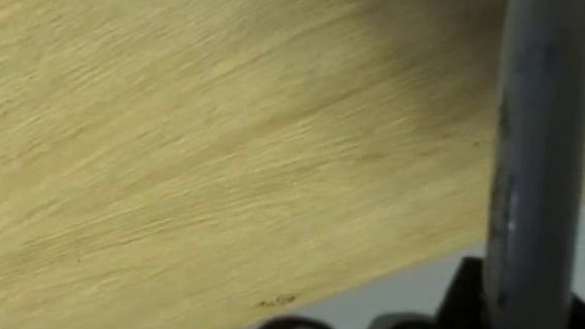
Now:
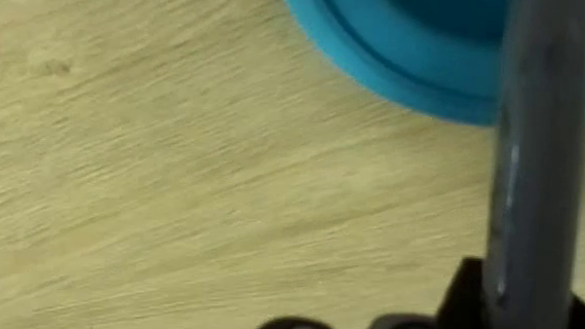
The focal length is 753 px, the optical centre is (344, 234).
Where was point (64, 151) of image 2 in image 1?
[58, 53]
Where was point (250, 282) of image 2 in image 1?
[230, 189]
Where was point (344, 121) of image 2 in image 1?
[311, 1]
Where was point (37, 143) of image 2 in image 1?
[33, 45]
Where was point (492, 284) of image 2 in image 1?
on the gripper
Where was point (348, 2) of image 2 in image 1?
out of view
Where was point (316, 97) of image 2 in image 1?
out of view
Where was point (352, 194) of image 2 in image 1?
[320, 81]
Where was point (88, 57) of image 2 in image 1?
out of view
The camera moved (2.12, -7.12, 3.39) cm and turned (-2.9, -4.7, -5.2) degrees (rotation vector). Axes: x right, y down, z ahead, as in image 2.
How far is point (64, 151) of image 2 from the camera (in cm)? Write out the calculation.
Same point in image 1: (58, 53)
Lens distortion: small
Corrected for the turn = (58, 53) rotated by (2.9, 4.7, 5.2) degrees = (142, -5)
Disparity in y = -5 − 151 = -156 px
Pixels from centre = -5 − 234 = -239 px
Depth = (focal length × move down − pixels from centre × move ahead) ÷ disparity = (753 × (-7.12) − (-239) × 3.39) ÷ (-156) = (-5361.36 − (-810.21)) ÷ (-156) = -4551.15 ÷ (-156) = 29.2 cm
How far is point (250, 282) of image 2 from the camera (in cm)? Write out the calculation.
Same point in image 1: (230, 189)
Lens distortion: small
Corrected for the turn = (230, 189) rotated by (2.9, 4.7, 5.2) degrees = (298, 144)
Disparity in y = 144 − 282 = -138 px
Pixels from centre = 144 − 234 = -90 px
Depth = (focal length × move down − pixels from centre × move ahead) ÷ disparity = (753 × (-7.12) − (-90) × 3.39) ÷ (-138) = (-5361.36 − (-305.1)) ÷ (-138) = -5056.26 ÷ (-138) = 36.6 cm
